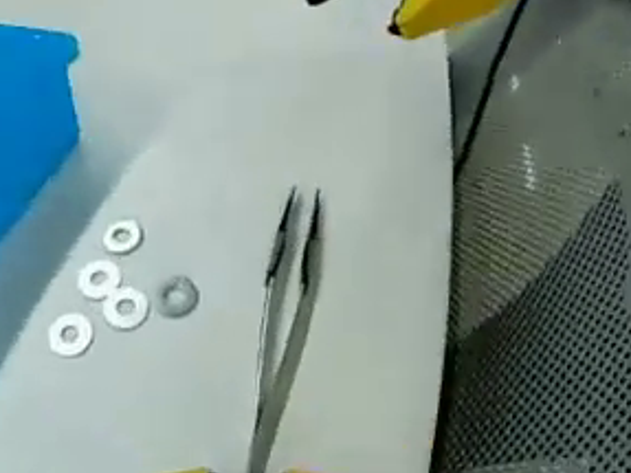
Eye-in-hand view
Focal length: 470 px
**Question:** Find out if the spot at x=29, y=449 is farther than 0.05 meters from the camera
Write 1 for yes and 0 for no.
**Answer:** 1

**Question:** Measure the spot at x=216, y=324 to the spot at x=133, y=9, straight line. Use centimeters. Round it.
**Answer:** 24 centimeters

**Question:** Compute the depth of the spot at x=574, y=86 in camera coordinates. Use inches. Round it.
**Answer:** 9 inches

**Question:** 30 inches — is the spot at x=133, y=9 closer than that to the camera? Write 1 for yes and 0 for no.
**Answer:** 1

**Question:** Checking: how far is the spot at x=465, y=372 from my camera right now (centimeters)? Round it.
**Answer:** 20 centimeters

